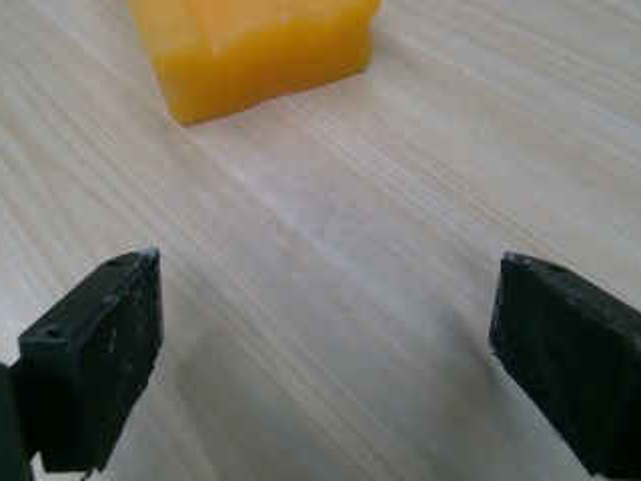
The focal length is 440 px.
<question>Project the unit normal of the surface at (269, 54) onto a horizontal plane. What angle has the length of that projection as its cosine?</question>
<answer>Approximately 2°.</answer>
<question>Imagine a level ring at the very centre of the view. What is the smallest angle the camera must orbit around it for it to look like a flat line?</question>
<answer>Approximately 65°.</answer>
